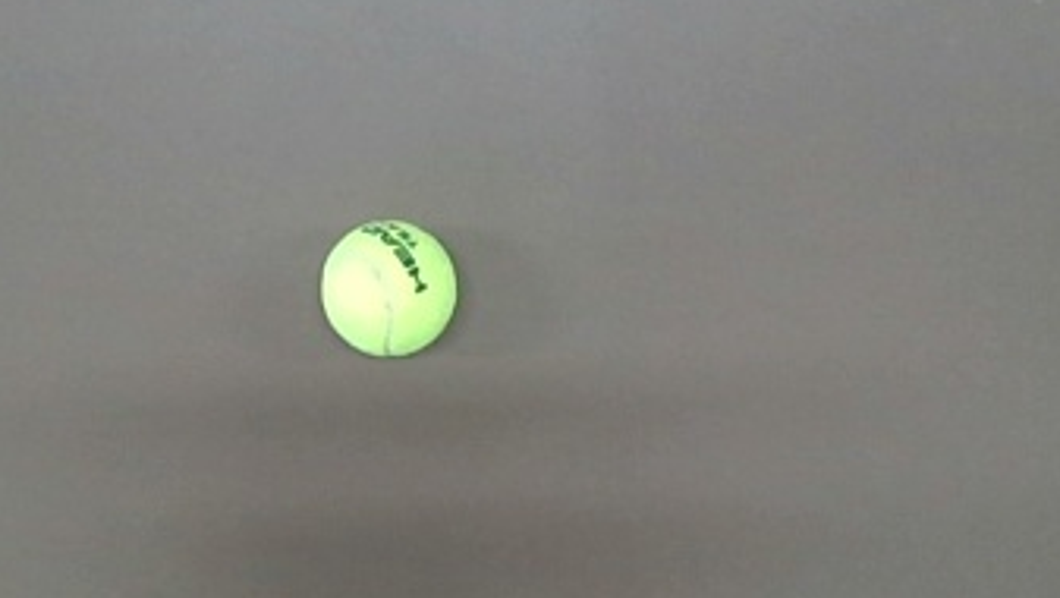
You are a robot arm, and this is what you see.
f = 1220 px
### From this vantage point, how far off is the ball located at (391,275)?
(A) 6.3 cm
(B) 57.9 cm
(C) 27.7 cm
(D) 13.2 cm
(B) 57.9 cm

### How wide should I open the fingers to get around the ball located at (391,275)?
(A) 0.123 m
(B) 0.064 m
(B) 0.064 m

